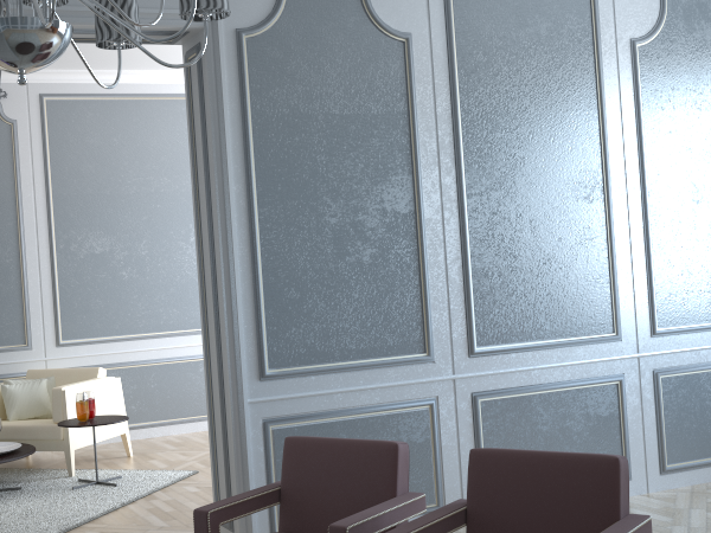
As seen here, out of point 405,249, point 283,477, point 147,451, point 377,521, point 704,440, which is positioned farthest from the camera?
point 147,451

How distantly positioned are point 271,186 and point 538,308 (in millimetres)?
1414

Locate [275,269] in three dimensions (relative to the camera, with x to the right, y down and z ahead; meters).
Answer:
(-0.33, 0.01, 4.32)

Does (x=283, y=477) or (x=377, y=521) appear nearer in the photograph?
(x=377, y=521)

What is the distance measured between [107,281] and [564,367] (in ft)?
12.8

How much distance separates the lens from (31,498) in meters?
5.73

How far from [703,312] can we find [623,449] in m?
0.82

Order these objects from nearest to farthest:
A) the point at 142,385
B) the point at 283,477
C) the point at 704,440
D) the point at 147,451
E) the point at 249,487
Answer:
the point at 283,477
the point at 249,487
the point at 704,440
the point at 147,451
the point at 142,385

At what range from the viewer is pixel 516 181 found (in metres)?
4.87

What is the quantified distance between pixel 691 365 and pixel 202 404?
3897 mm

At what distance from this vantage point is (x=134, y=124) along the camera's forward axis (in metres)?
7.77

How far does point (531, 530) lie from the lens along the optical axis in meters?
2.96

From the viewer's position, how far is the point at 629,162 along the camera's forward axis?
517cm

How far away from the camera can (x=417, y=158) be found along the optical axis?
4624 millimetres

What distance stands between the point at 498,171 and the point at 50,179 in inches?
153

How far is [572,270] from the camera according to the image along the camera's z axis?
4998 mm

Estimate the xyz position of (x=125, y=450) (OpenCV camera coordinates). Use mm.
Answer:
(-1611, 1290, 7243)

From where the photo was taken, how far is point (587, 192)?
199 inches

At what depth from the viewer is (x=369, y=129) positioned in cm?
454

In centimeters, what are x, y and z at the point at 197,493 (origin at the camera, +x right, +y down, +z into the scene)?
(-86, 124, 569)

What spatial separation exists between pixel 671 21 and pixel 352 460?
309 cm

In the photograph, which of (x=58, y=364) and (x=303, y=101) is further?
(x=58, y=364)

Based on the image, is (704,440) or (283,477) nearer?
(283,477)
